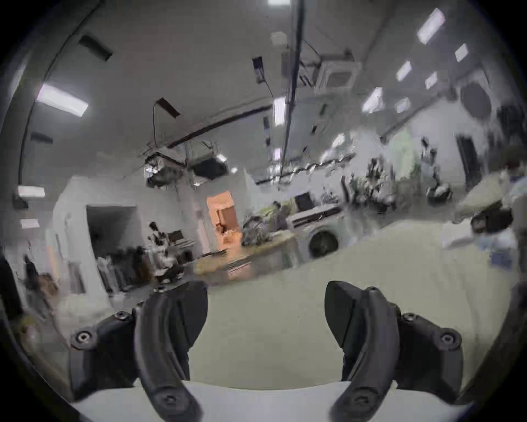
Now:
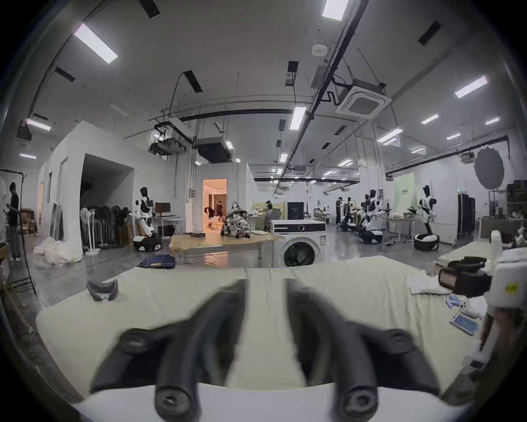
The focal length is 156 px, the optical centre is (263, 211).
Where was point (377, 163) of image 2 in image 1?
[368, 130]
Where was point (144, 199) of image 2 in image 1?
[155, 232]
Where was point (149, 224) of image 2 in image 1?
[167, 255]
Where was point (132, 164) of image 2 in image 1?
[133, 203]
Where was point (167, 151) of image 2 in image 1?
[164, 181]
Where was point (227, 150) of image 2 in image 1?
[221, 163]
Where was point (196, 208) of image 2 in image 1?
[207, 227]
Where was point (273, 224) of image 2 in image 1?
[291, 221]
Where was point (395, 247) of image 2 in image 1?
[411, 208]
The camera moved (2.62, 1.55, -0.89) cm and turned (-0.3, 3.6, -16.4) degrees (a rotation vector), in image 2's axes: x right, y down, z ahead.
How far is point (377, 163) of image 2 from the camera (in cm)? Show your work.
In image 1: (368, 130)
Lens distortion: too large to triangulate
Depth: about 495.2 cm
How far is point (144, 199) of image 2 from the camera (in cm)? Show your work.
In image 1: (155, 232)
Lens distortion: too large to triangulate
Depth: about 304.1 cm
